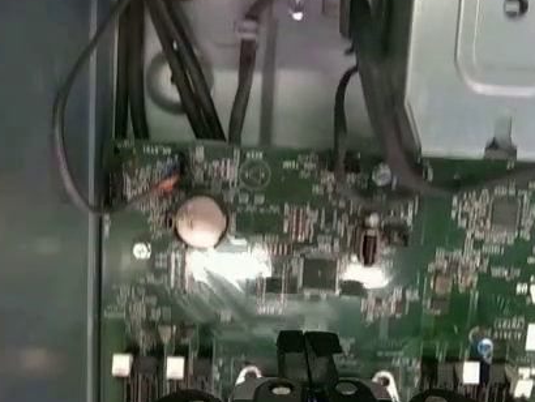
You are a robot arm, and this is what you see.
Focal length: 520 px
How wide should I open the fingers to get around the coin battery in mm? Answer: 21
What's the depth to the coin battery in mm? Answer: 204
